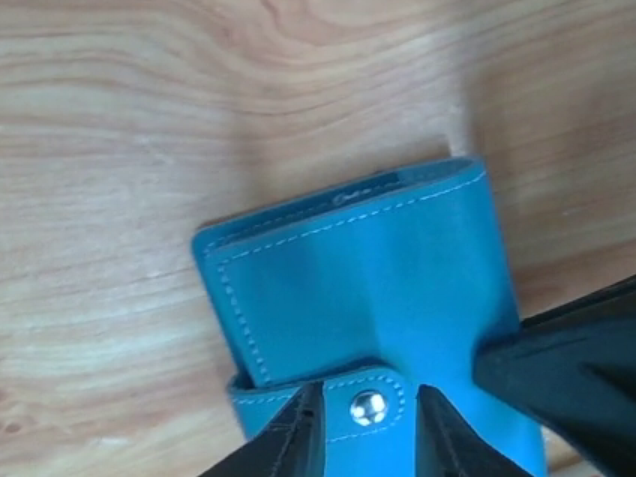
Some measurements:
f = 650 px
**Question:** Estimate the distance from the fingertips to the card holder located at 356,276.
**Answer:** around 32 millimetres

